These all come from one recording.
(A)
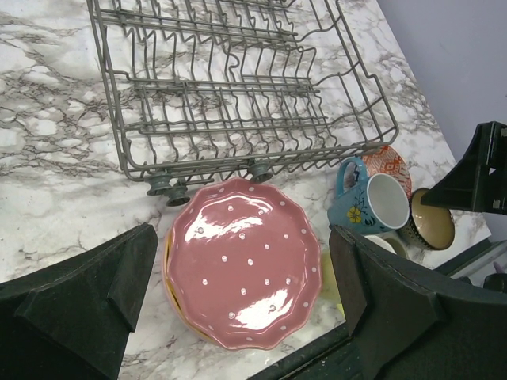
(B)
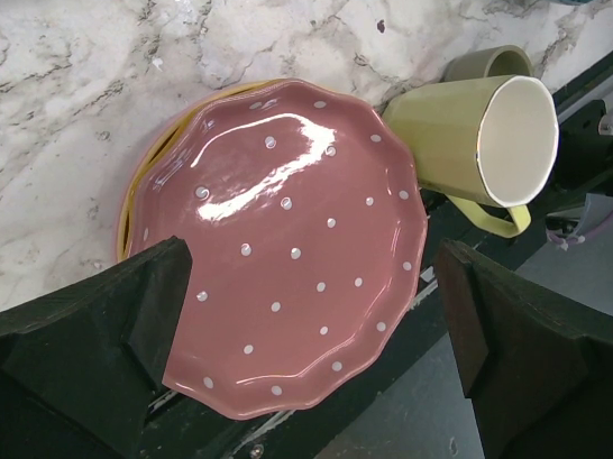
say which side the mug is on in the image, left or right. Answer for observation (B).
right
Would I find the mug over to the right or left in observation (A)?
right
